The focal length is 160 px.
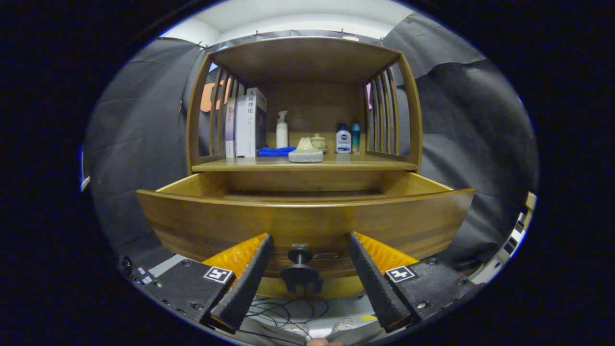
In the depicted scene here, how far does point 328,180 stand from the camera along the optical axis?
449 mm

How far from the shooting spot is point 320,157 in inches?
12.44

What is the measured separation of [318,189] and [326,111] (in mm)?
382

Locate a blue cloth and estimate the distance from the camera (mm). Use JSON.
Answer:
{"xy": [276, 151], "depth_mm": 481}

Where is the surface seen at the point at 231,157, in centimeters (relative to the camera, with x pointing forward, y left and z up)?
(45.9, 26.6, 7.0)

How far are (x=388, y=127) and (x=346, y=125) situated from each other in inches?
8.12

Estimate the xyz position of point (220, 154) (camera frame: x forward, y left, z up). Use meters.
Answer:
(0.429, 0.292, 0.082)

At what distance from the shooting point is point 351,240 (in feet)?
0.447

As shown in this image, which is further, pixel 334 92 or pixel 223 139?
pixel 334 92

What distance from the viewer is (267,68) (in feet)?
1.328

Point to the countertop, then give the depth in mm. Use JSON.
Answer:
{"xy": [226, 166], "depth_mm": 291}

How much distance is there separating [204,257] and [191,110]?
0.348 meters

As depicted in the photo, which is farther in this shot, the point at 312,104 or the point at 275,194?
the point at 312,104

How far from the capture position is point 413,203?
0.144m

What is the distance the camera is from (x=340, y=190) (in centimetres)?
46.0

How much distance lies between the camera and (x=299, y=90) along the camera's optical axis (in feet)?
1.842

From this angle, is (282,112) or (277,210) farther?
(282,112)

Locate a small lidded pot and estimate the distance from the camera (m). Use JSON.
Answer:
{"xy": [318, 141], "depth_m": 0.545}

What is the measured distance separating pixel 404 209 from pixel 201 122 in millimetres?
1227

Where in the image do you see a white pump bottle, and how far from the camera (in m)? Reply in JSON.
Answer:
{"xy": [281, 129], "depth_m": 0.560}

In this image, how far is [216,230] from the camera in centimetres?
14.2
